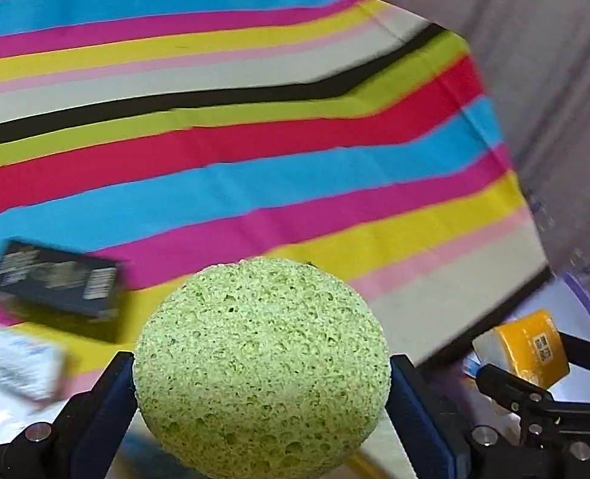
With the spot at pixel 31,263 set to zero depth, the spot at pixel 53,88 sits at 16.9 cm.
The segment joining the spot at pixel 31,263 and the spot at pixel 41,226 has a length of 7.7 cm.
The distance from the camera to the spot at pixel 41,226 comes out to 22.9 cm.
